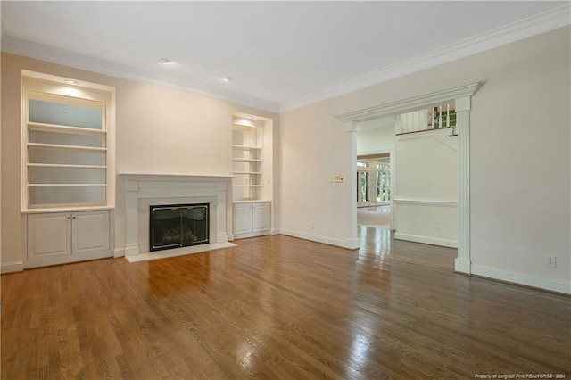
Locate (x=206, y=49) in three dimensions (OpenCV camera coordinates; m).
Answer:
(-1.16, -2.07, 3.94)

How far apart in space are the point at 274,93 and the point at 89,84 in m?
3.32

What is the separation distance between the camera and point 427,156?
19.6 feet

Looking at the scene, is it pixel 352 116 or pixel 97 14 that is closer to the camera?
pixel 97 14

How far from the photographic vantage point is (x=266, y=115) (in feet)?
21.4

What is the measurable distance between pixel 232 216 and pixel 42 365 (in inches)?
168

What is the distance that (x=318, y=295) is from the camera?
3000mm

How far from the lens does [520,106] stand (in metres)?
3.30

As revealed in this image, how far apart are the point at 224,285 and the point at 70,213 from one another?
9.21 ft

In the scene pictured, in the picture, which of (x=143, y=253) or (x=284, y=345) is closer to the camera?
(x=284, y=345)

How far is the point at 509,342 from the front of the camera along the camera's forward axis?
210 centimetres

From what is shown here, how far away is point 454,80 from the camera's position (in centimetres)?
381

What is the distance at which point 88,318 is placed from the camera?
8.10 feet

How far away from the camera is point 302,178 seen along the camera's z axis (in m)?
6.20

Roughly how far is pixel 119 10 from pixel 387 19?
311cm

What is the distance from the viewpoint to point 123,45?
3.85 metres

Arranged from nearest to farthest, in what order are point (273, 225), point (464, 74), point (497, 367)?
point (497, 367) < point (464, 74) < point (273, 225)

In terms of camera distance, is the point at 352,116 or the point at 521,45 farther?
the point at 352,116

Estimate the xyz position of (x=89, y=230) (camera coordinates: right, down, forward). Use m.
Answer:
(-3.15, 0.65, 4.30)

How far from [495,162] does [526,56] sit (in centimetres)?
131

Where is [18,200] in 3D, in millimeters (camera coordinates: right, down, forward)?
(-3733, 143, 3738)

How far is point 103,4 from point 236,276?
3.56m

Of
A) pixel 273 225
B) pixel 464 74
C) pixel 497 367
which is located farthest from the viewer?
pixel 273 225
